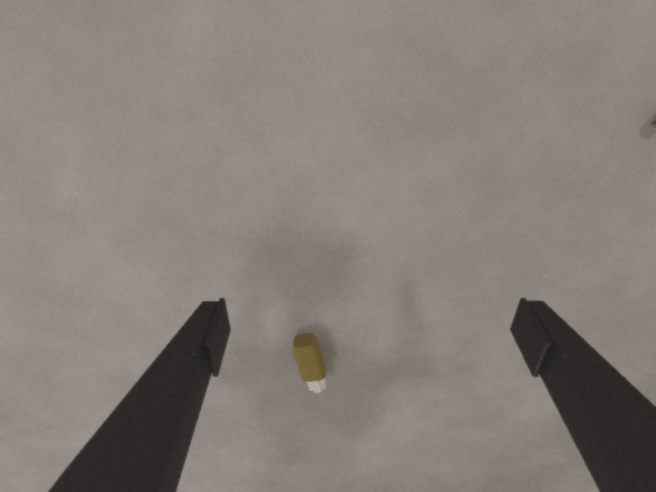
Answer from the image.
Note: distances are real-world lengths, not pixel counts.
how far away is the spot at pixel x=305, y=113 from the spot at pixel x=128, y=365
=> Approx. 8.4 inches.
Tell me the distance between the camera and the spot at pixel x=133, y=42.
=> Approx. 6.5 inches.
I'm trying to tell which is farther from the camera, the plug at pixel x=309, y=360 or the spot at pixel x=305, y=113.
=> The plug at pixel x=309, y=360.
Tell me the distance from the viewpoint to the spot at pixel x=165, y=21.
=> Approx. 6.4 inches.
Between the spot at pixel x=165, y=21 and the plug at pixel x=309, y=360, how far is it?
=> Approx. 7.8 inches.
